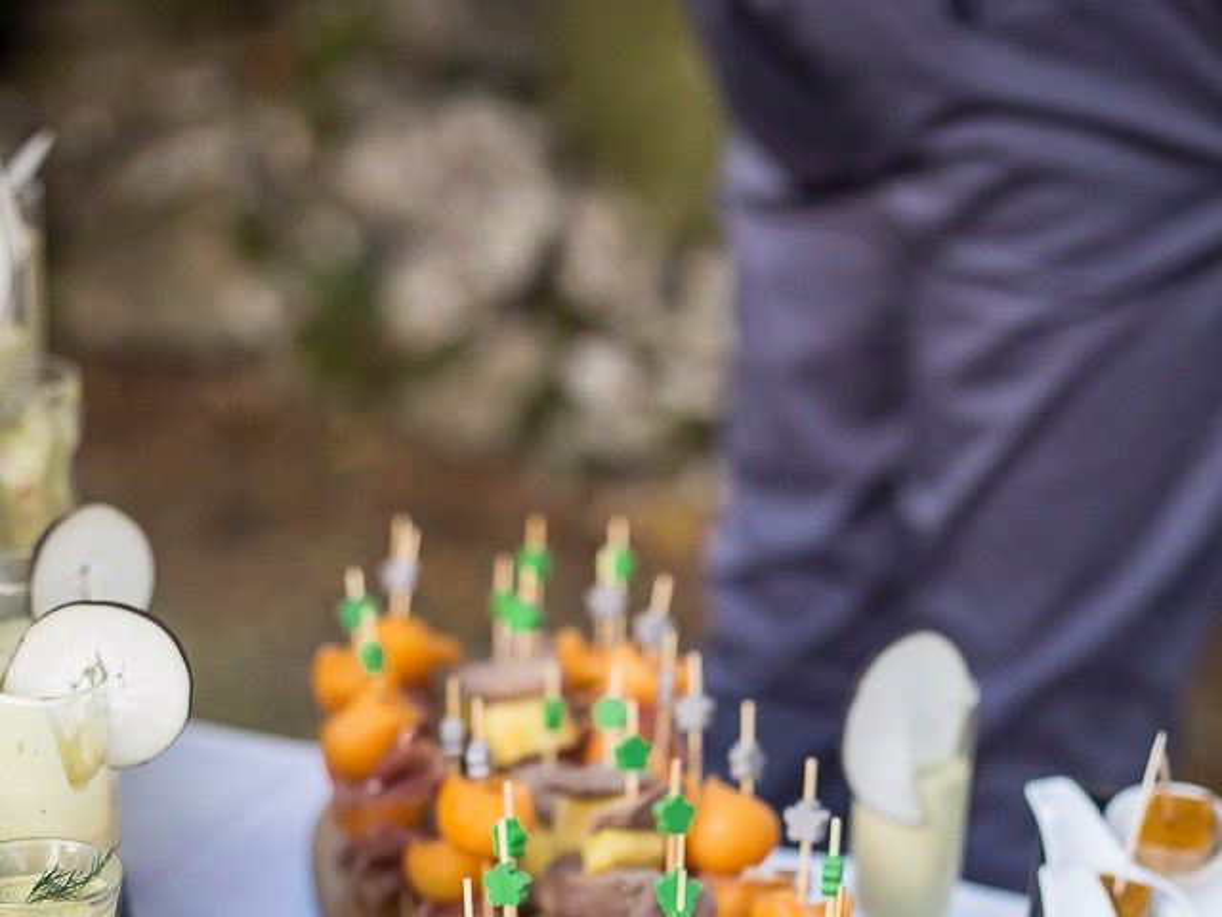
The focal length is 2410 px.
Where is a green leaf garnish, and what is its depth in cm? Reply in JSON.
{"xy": [67, 881], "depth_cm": 69.8}
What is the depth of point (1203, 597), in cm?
99.6
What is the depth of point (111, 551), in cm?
81.3
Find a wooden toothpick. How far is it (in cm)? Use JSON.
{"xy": [1142, 807], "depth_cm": 76.5}
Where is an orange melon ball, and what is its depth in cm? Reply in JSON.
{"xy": [478, 812], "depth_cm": 78.0}
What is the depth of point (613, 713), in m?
0.81
